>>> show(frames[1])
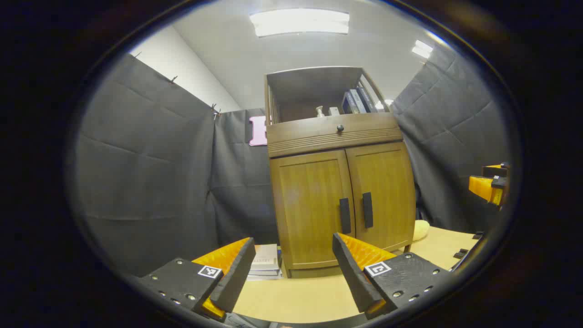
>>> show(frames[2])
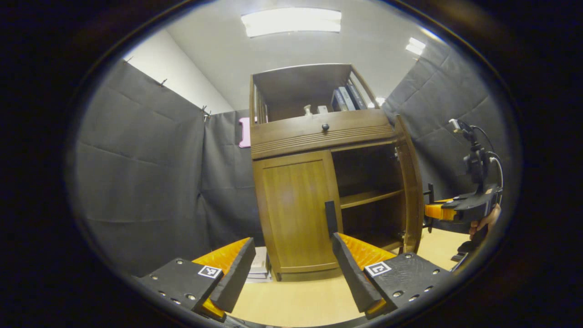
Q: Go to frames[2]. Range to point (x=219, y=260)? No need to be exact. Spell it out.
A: three inches
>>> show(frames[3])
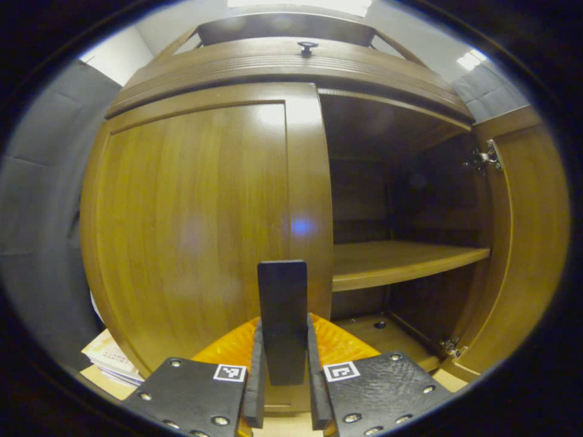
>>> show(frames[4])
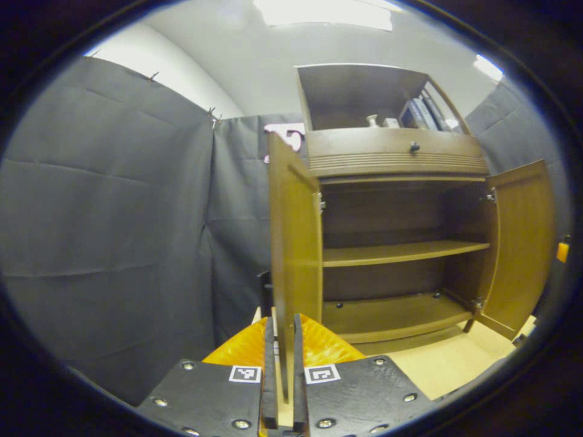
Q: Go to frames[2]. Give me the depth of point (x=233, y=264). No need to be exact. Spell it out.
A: three inches
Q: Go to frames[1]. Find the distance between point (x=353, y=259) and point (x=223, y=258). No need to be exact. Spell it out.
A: four inches
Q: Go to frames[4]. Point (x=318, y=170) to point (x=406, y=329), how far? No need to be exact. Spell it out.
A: twenty-four inches
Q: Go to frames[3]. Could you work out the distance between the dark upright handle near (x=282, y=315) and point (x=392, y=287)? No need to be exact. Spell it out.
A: nineteen inches
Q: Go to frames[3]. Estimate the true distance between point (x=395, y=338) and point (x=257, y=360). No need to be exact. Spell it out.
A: eighteen inches
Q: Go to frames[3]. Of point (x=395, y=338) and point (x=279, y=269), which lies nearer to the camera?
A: point (x=279, y=269)
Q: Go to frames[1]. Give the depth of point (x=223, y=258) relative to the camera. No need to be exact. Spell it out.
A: three inches
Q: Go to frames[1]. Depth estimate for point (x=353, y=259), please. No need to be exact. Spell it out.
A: three inches
